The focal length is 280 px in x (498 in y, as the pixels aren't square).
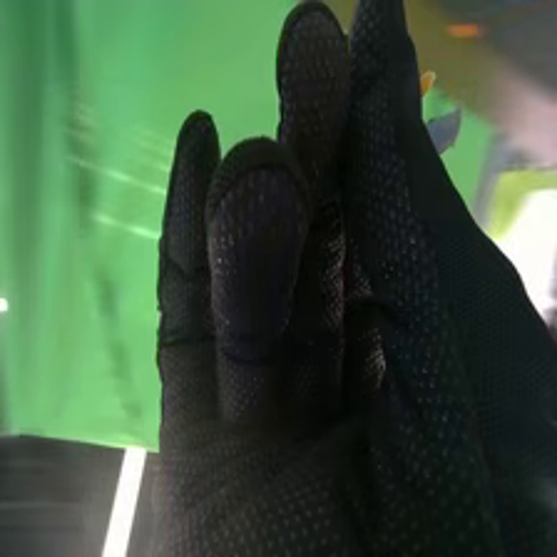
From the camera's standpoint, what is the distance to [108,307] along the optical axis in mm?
1104

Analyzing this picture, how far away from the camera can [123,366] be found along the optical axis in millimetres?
1134

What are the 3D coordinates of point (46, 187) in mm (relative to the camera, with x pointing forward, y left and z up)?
(989, 836, 178)

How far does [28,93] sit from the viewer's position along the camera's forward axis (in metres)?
0.93

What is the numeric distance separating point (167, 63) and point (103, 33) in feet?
0.70

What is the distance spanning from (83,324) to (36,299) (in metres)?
0.16

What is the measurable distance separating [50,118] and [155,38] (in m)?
0.39

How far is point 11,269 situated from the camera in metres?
0.99

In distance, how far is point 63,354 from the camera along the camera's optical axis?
3.567 feet

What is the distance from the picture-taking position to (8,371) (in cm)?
103.9

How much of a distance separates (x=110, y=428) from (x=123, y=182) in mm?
578

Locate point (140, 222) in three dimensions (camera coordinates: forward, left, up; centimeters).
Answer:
(109.8, 55.2, 12.0)

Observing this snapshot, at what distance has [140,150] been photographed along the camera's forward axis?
3.489ft

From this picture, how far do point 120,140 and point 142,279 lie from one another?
1.007 feet

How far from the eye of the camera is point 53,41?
0.93 m

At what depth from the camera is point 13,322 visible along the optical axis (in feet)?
3.35

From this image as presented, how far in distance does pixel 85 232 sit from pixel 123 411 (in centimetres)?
43.0

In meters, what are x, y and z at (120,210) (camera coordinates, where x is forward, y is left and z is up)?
(1.075, 0.618, 0.144)
